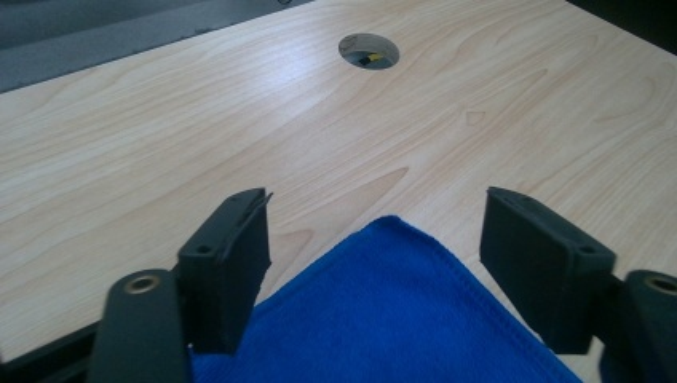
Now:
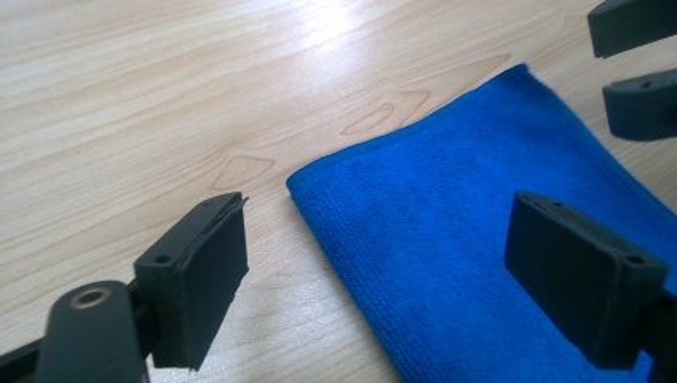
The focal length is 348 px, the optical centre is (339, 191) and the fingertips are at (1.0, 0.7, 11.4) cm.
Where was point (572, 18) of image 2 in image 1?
[473, 114]
